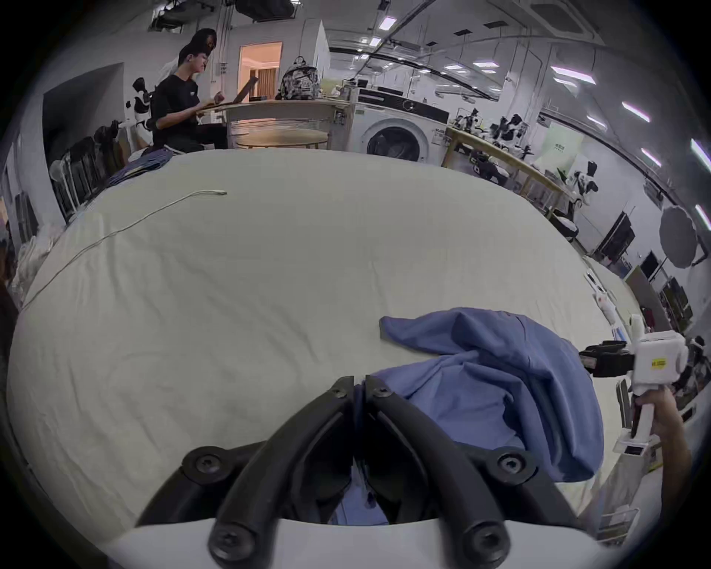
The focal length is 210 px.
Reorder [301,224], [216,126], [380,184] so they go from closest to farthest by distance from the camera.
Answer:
[301,224] < [380,184] < [216,126]

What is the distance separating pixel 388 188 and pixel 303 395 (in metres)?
0.488

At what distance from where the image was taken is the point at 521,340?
0.605 ft

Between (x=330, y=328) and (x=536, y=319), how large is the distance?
36.5 centimetres

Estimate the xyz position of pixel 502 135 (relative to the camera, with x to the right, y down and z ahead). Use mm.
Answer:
(2809, -2862, 2701)

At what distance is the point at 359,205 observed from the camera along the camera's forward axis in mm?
405

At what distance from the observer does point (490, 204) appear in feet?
1.984

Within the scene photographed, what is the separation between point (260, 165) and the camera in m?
0.492

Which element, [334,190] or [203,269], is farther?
[334,190]

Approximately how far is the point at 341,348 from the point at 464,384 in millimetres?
128

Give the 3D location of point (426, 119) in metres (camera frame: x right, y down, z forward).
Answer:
(0.432, -1.004, 0.978)

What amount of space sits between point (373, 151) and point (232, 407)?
1422 millimetres

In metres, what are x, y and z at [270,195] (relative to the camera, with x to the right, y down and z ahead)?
(-0.172, -0.181, 0.380)

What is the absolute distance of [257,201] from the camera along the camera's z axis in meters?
0.360

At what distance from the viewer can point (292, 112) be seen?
3.348 feet

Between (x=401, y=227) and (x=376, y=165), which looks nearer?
(x=401, y=227)

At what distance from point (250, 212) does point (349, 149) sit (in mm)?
1081

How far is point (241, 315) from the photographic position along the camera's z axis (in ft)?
0.695

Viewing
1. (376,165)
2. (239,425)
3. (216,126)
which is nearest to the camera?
(239,425)

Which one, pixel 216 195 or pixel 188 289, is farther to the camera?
pixel 216 195

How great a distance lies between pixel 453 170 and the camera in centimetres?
79.9

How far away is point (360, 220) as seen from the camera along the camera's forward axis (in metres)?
0.366

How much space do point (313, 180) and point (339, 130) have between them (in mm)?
1064
